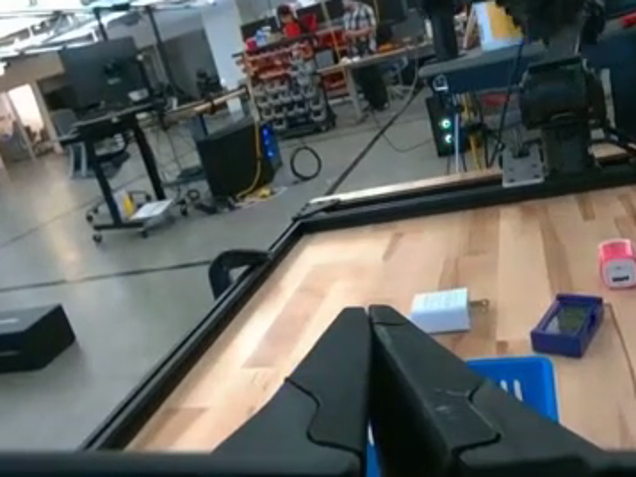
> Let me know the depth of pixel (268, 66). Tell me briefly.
Close to 4.86 meters.
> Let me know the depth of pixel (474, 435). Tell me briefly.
Close to 0.06 meters.
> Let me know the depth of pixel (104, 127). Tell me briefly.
Close to 3.70 meters.
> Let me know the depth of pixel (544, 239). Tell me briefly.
Close to 0.61 meters.
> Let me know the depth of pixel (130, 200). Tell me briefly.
Close to 4.46 meters.
